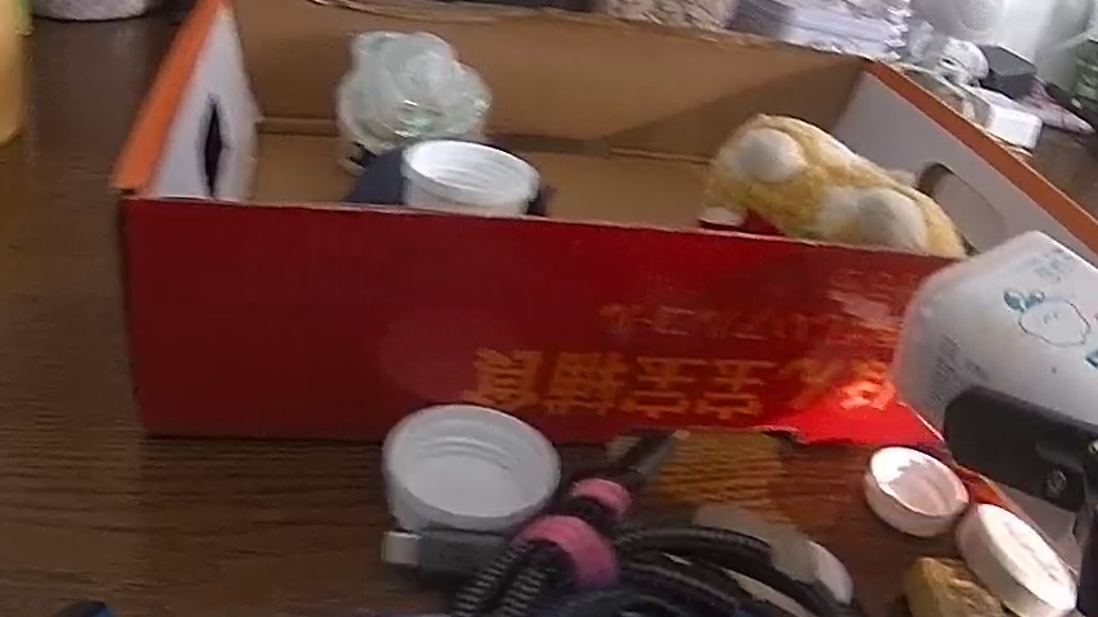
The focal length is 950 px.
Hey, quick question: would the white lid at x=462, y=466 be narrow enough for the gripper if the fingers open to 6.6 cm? yes
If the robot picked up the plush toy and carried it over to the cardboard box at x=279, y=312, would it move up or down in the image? down
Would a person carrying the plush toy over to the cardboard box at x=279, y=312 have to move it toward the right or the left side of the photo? left
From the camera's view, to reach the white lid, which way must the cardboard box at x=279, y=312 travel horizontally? right
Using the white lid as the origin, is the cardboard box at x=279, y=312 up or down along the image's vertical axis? up
